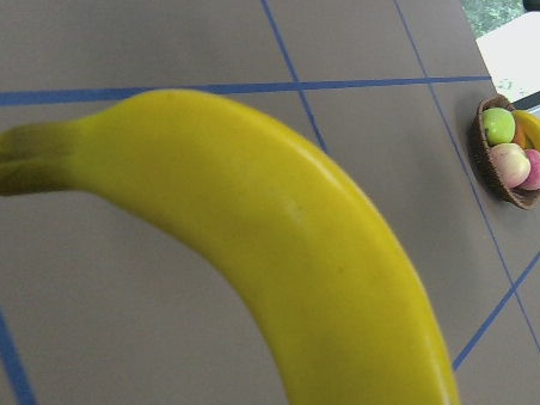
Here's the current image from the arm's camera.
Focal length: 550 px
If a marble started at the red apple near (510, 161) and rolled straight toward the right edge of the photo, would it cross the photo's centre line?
No
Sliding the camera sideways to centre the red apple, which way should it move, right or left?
Right
